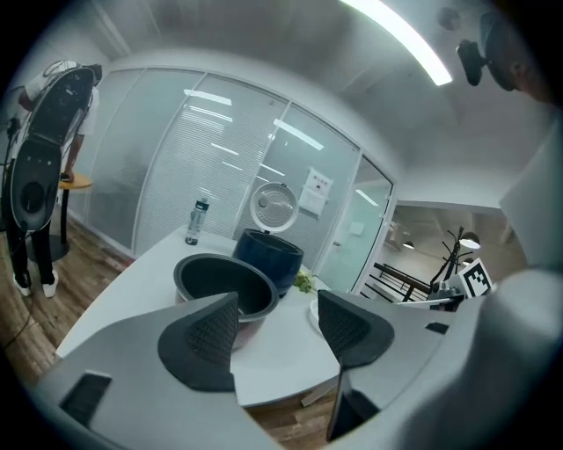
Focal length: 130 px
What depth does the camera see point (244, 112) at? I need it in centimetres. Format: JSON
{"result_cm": 115.1}
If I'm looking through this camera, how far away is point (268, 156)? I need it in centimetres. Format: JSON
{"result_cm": 130.0}
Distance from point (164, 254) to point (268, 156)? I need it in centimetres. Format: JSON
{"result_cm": 126.2}
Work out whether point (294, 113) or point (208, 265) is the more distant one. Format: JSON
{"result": "point (294, 113)"}
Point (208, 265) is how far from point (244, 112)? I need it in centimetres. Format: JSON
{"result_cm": 157.6}
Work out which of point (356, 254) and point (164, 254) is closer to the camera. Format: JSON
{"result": "point (164, 254)"}
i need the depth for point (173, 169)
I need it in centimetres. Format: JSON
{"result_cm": 108.4}
